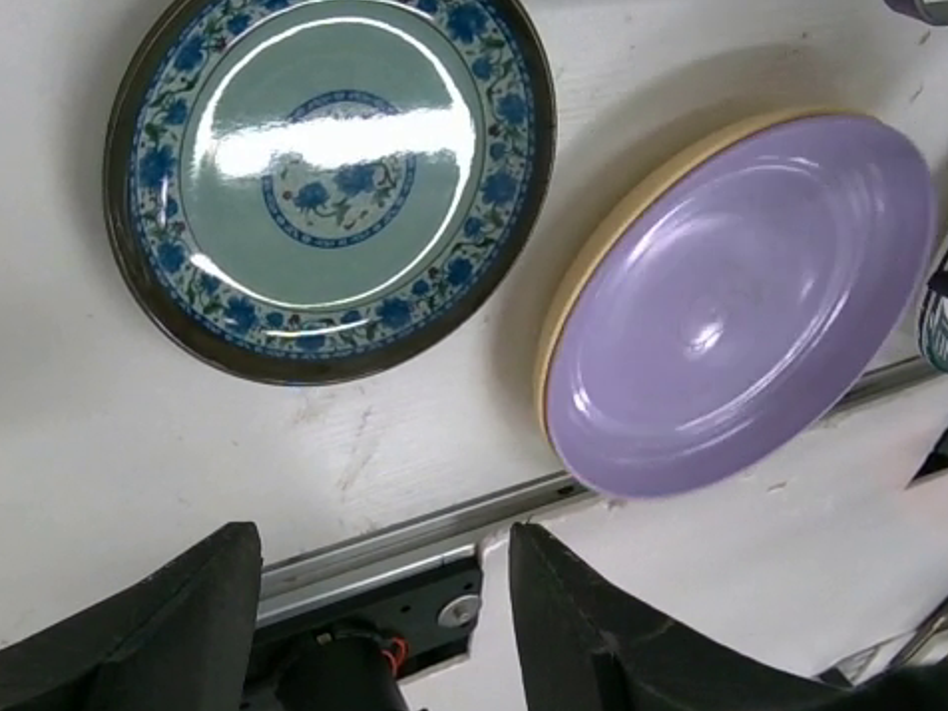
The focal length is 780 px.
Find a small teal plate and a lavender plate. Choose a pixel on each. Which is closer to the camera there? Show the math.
Small teal plate: pixel (331, 134), depth ≈ 24.9 cm
Lavender plate: pixel (729, 317), depth ≈ 38.3 cm
Comparison: 24.9 < 38.3
Closer: small teal plate
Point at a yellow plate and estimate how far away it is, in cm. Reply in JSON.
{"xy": [686, 162], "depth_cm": 28.8}
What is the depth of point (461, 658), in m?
0.53
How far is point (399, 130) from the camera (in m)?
0.26
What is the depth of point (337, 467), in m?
0.36
